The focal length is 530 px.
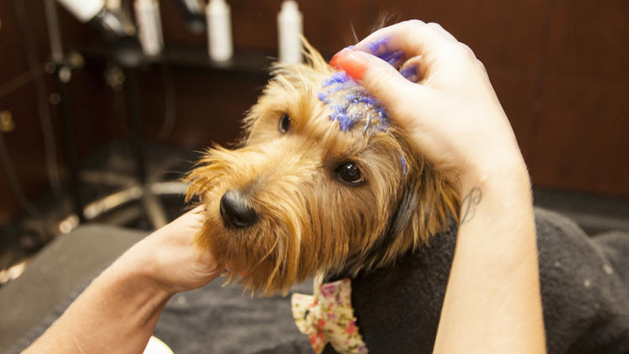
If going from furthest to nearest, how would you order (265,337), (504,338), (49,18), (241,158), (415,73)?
(49,18) → (265,337) → (241,158) → (415,73) → (504,338)

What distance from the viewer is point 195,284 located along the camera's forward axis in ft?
3.31

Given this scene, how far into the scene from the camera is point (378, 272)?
115cm

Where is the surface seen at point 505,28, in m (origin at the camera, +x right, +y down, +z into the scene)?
(0.96, -0.75, 2.65)

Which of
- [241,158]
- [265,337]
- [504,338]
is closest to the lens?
[504,338]

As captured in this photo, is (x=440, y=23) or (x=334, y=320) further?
(x=440, y=23)

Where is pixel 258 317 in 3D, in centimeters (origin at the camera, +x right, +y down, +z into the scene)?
(-15, 38, 142)

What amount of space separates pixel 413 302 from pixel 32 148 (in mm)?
2432

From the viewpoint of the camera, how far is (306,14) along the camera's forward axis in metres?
2.87

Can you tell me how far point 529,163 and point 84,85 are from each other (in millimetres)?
2653

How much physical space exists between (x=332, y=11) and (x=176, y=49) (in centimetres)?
94

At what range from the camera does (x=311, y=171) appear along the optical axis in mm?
1060

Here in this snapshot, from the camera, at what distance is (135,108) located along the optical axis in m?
2.67

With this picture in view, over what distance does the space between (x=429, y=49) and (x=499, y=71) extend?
2.15 metres

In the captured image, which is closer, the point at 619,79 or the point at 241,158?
the point at 241,158

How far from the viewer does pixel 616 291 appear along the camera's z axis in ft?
3.90

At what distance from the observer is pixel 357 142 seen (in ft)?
3.31

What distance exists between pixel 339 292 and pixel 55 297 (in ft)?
2.85

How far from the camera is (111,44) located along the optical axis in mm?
2877

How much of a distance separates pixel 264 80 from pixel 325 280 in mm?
1883

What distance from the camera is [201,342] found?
4.39ft

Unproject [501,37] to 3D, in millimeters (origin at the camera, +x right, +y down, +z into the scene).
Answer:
(948, -710, 2672)

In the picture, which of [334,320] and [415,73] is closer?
[415,73]
